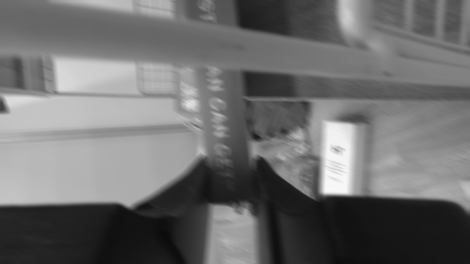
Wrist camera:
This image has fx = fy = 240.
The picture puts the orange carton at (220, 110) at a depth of 4.5 in.
